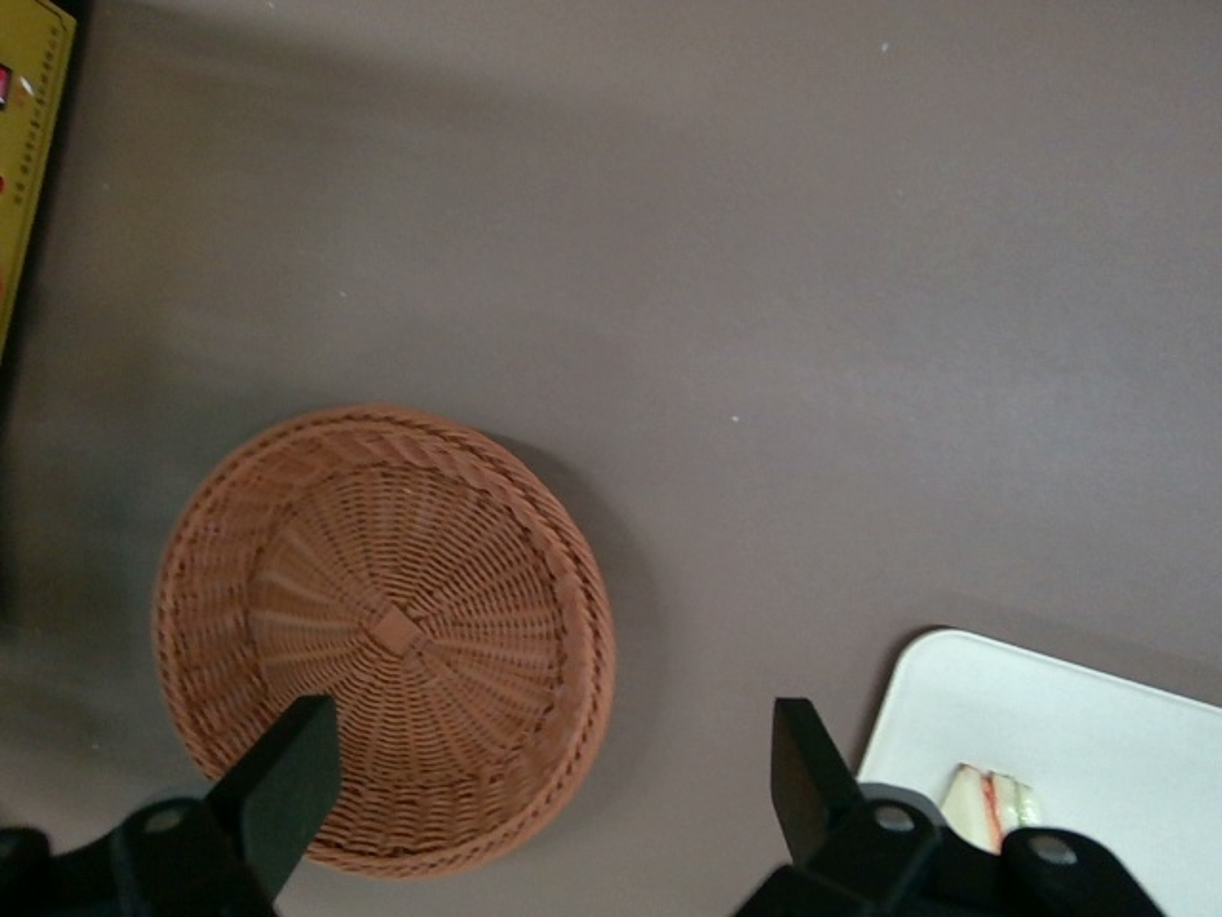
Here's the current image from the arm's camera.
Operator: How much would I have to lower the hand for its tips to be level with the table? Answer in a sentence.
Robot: To bring its tips level with the table, the hand must descend 12.3 inches.
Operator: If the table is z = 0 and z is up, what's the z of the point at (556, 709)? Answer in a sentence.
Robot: The point at (556, 709) is 1.0 inches above the table.
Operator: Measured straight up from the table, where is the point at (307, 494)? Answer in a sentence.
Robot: Relative to the table, the height of the point at (307, 494) is 0.6 inches.
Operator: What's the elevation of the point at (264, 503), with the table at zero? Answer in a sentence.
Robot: The point at (264, 503) is 1.1 inches above the table.
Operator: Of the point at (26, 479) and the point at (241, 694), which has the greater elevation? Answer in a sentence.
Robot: Of the point at (26, 479) and the point at (241, 694), the point at (241, 694) is higher.
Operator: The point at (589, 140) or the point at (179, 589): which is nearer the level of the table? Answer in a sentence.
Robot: Of the point at (589, 140) and the point at (179, 589), the point at (589, 140) is lower.
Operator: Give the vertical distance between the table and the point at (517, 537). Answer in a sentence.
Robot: The point at (517, 537) is 0.7 inches above the table.
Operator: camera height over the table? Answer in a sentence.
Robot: The lens's height over the table is 18.4 inches.
